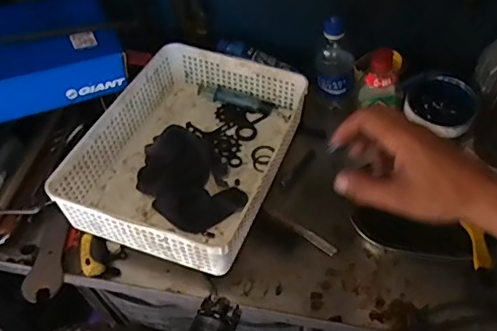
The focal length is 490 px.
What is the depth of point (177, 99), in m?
0.67
